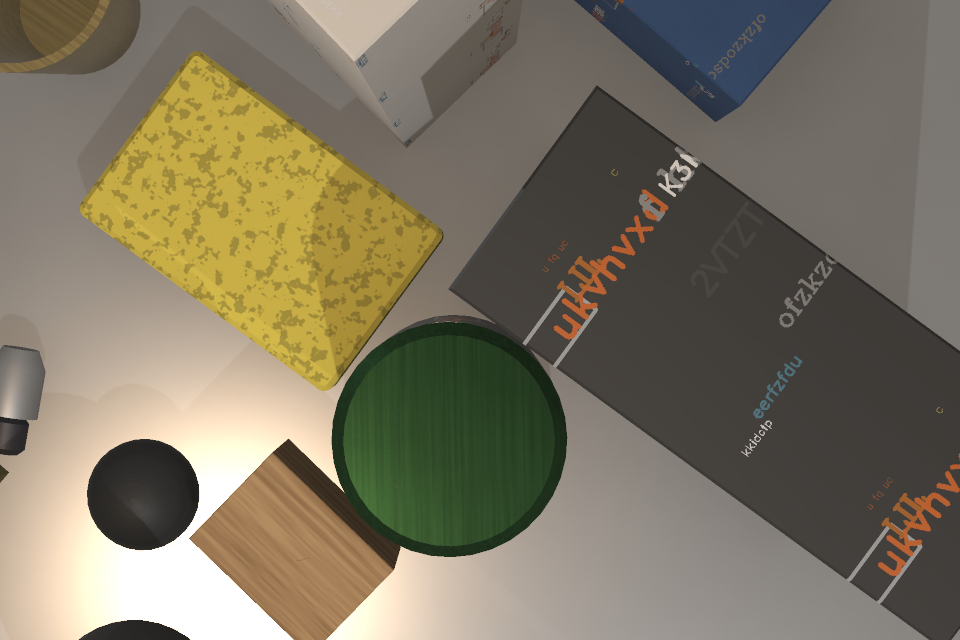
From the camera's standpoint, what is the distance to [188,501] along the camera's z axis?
68.0 centimetres

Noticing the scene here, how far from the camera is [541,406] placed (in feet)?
1.96

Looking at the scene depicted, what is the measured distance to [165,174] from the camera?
0.68 meters

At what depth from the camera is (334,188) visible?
0.68m

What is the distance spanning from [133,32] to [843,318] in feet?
1.05

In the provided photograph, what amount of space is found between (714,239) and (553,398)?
130 mm

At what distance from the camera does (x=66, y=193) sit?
0.71 metres

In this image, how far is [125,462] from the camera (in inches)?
26.53

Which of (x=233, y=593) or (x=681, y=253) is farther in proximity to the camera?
(x=233, y=593)

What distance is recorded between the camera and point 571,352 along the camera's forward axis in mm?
485

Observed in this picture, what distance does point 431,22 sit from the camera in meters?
0.47

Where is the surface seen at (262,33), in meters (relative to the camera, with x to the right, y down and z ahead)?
(-0.080, -0.105, 0.705)

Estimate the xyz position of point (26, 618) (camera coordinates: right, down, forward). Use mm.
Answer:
(-168, 110, 710)

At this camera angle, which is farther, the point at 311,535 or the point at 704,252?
the point at 311,535

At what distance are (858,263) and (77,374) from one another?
29.1 cm

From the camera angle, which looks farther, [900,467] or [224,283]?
[224,283]

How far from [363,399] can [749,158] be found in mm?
193
